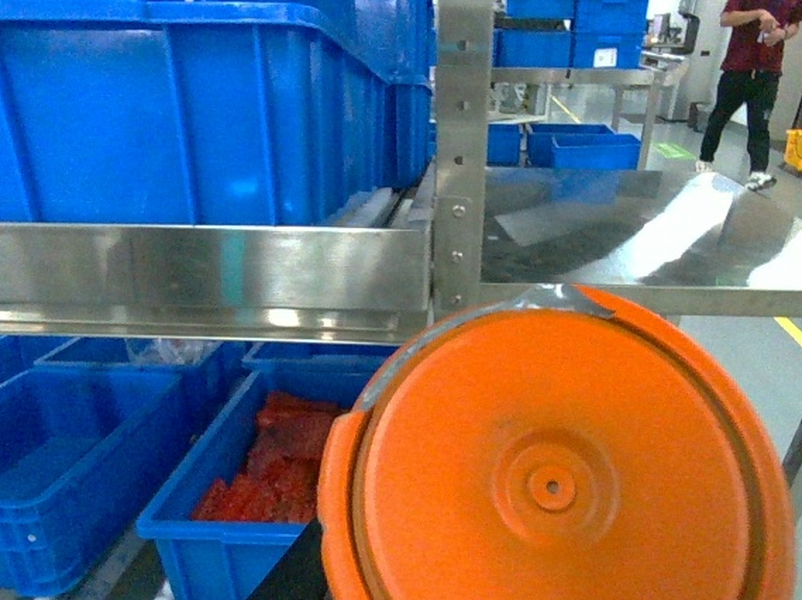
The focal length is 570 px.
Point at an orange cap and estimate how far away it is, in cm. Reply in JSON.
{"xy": [557, 500], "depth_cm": 6.4}
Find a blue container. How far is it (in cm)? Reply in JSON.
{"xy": [72, 447], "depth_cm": 112.2}
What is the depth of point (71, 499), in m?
0.80
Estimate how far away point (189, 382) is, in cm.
113.6
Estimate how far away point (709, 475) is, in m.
0.06
